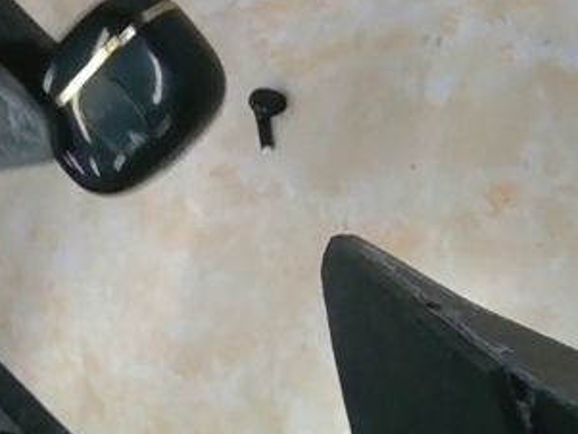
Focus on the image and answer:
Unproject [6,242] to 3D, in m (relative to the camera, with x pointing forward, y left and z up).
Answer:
(0.583, 0.205, -0.020)

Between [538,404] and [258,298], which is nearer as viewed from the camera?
[538,404]

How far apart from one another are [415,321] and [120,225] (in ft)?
1.318

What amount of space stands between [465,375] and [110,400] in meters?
0.407

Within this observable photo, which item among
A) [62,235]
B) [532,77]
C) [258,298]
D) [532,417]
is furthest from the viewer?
[62,235]

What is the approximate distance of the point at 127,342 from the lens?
1.554ft

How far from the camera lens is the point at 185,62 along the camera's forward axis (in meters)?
0.201

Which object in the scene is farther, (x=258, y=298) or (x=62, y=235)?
(x=62, y=235)

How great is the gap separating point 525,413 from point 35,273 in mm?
503

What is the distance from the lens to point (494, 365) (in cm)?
9.6

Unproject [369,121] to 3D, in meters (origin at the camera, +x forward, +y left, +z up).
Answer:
(0.384, -0.034, 0.043)

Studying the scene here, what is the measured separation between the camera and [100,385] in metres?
0.484

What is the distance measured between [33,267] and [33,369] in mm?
68

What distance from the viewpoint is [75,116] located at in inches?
8.21

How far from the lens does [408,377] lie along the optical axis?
0.114 m

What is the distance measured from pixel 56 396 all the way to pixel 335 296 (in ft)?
1.336

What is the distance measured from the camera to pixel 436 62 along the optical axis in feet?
1.198

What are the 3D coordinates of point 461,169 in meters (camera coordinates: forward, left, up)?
(0.351, -0.066, 0.020)

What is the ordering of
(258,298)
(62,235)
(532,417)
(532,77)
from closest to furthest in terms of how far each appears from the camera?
(532,417)
(532,77)
(258,298)
(62,235)

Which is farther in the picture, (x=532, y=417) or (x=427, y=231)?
(x=427, y=231)

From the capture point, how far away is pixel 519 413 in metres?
0.087

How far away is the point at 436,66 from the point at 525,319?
0.110 meters

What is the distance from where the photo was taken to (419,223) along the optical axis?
1.183ft
